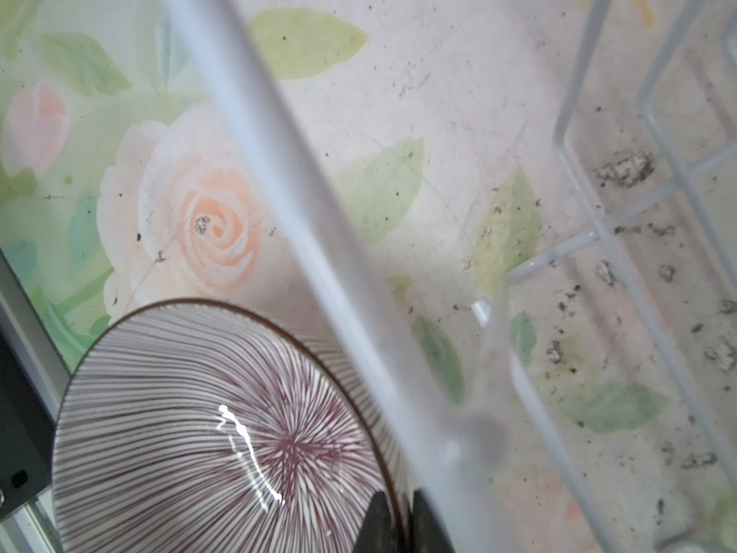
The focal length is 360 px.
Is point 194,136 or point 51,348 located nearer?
point 194,136

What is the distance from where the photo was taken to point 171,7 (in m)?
0.162

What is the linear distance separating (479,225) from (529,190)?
0.021 meters

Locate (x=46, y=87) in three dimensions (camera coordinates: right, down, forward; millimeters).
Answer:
(-140, -77, 180)

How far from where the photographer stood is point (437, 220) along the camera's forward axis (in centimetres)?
13.8

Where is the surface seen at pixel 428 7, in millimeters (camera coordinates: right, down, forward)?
(23, -91, 138)

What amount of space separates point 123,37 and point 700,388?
0.260 meters

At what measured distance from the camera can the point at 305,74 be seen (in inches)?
5.90

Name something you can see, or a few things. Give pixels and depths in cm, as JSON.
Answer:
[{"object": "ribbed bowl", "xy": [206, 453], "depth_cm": 13.4}]

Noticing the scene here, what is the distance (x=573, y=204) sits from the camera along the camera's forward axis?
12.6cm

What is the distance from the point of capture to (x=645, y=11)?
120mm

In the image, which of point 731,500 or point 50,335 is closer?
point 731,500

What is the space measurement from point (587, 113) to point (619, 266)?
5.2 cm

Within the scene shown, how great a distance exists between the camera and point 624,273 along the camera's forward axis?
12.2cm

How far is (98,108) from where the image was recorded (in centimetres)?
17.3

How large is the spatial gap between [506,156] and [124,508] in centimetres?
17.3

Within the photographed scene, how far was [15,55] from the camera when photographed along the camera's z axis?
18.3 cm

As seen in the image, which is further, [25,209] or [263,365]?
[25,209]
